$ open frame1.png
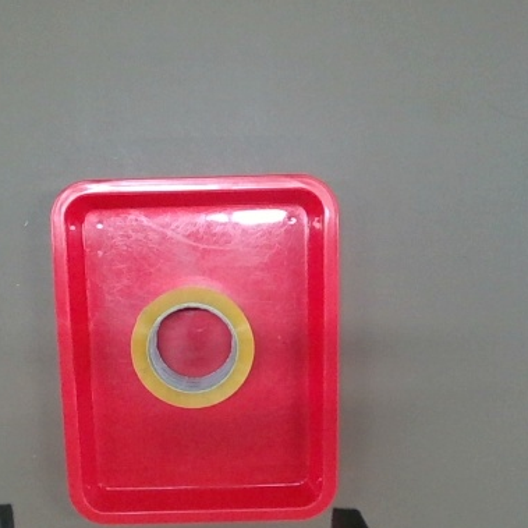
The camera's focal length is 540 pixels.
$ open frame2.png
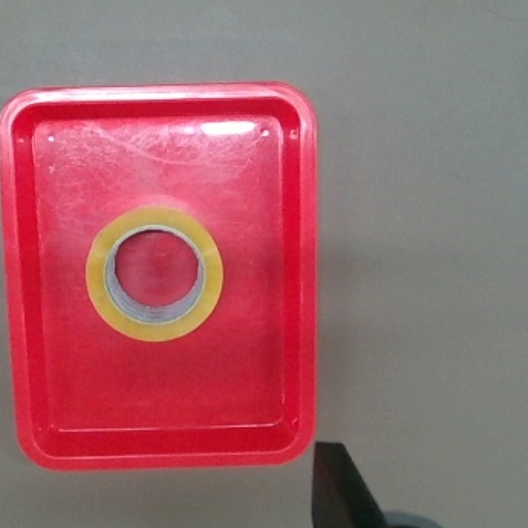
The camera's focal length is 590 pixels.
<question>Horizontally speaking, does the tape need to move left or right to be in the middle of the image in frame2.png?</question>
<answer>right</answer>
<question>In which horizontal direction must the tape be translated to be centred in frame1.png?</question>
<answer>right</answer>
